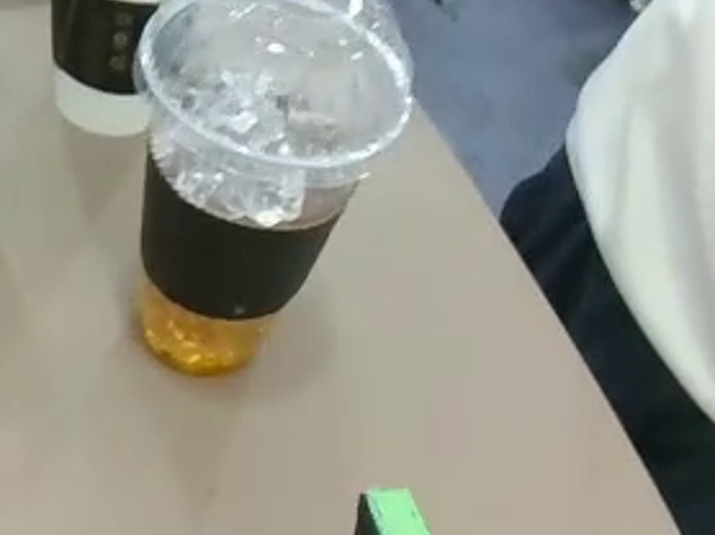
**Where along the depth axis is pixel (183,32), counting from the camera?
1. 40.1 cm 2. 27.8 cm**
2. 27.8 cm

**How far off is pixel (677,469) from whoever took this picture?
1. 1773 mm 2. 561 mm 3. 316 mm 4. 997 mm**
2. 561 mm

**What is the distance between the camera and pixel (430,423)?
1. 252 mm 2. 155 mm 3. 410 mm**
3. 410 mm

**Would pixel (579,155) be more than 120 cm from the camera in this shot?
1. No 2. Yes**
1. No

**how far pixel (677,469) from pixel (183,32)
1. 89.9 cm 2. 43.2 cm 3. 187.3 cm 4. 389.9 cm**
2. 43.2 cm

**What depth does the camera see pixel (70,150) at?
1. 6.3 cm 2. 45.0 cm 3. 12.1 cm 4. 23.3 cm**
2. 45.0 cm

